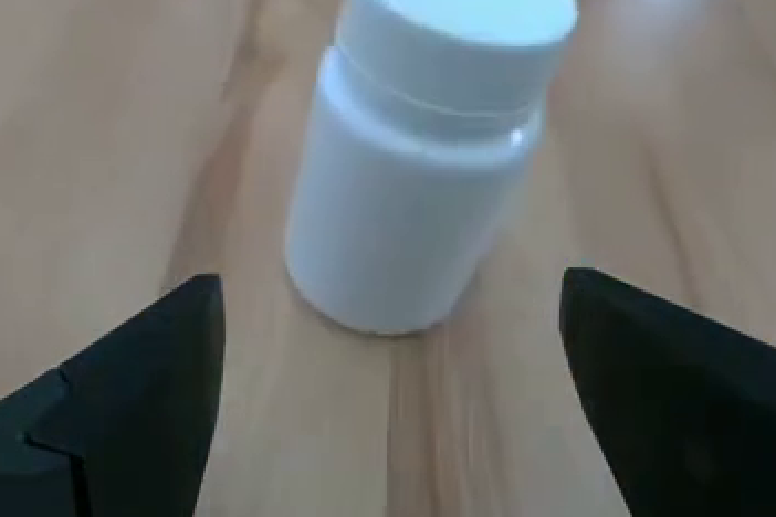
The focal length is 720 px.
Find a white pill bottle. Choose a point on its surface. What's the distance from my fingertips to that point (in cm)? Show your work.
Where the fingertips would meet: pixel (388, 294), depth ≈ 11.0 cm
White pill bottle: pixel (456, 20), depth ≈ 10.4 cm
Ahead = object depth − fingertip depth = 10.4 − 11.0 = -0.6 cm
Right of the fingertips ≈ 0.9 cm
Down from the fingertips ≈ -4.1 cm
Distance = √(ahead² + right² + down²) = √((-0.6)² + 0.9² + (-4.1)²) = 4.2 cm
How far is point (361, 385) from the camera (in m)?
0.142
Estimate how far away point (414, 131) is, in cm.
11.1
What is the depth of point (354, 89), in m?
0.115
